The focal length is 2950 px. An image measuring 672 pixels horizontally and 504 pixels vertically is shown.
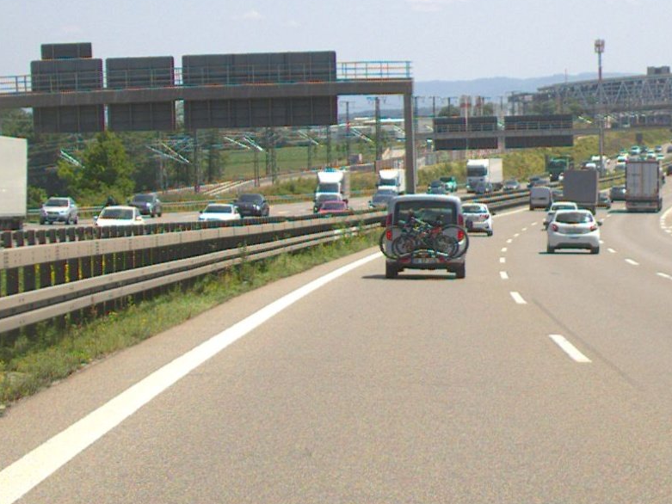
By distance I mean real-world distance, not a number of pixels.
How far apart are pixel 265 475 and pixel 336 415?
197 inches

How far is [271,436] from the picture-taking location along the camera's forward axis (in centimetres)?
2009

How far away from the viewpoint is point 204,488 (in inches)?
640

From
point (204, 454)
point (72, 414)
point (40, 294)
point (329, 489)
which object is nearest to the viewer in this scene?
point (329, 489)

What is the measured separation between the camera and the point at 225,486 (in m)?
16.4

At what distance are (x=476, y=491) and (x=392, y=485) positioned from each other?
0.53 metres

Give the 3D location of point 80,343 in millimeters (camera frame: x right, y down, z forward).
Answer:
(-2689, 957, 31096)

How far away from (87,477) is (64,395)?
24.4 ft

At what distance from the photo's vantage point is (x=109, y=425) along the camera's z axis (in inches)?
823

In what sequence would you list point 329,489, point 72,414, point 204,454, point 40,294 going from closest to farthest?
point 329,489 → point 204,454 → point 72,414 → point 40,294

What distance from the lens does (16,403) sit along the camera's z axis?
869 inches

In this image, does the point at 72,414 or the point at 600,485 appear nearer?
the point at 600,485

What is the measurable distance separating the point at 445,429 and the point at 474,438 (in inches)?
18.9

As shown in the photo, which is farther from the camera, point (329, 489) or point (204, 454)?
point (204, 454)

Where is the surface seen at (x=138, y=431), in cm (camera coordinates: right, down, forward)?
(-134, 121, 2012)

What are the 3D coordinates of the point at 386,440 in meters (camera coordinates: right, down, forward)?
(0.34, 1.25, 19.52)

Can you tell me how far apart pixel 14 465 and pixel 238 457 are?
157cm

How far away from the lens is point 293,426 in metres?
21.0

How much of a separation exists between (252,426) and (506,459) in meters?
3.09

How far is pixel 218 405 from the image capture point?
2317 centimetres

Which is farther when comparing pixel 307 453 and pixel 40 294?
pixel 40 294

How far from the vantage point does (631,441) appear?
19.6 m

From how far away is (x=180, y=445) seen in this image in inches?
753
